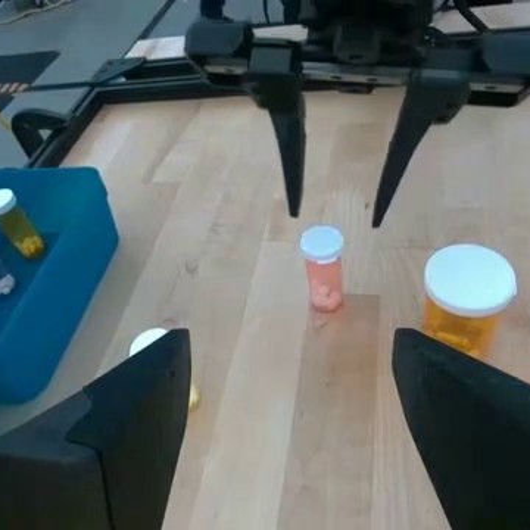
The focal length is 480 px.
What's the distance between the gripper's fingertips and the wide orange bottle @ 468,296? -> The wide orange bottle @ 468,296 is 0.168 m away.
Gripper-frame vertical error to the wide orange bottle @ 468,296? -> It's 0.041 m down in the gripper's frame.
